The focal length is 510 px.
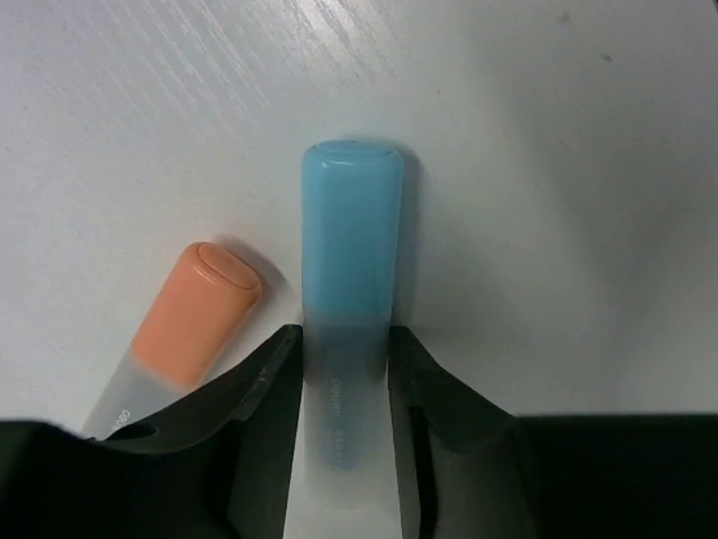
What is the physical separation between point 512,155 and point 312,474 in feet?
0.372

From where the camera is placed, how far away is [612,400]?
0.477 feet

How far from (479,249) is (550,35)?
0.171 feet

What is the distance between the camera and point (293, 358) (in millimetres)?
124

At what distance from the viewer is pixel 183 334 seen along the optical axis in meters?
0.144

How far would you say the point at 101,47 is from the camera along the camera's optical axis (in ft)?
0.424

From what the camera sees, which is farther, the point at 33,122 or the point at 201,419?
the point at 33,122

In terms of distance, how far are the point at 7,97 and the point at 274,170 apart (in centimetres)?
7.6

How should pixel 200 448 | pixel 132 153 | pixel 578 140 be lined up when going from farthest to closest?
pixel 132 153 > pixel 578 140 > pixel 200 448

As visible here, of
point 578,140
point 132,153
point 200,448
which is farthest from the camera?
point 132,153

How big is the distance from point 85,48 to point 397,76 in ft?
0.261

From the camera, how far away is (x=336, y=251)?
12.3cm

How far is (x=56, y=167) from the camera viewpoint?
0.145 meters

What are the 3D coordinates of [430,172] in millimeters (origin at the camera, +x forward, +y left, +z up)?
(128, -18, 24)

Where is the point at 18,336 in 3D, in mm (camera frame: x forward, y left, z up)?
(173, 116, -23)

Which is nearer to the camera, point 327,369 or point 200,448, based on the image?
point 200,448

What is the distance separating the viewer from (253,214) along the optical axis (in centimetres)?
14.1

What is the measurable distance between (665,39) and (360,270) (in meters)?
0.084

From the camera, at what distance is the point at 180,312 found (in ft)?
0.464

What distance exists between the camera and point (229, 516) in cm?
6.7

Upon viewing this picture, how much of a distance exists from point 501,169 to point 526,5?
36mm

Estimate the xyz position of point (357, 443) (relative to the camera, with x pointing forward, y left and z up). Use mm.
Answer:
(150, 1, -52)

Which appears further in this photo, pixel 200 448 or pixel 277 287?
pixel 277 287
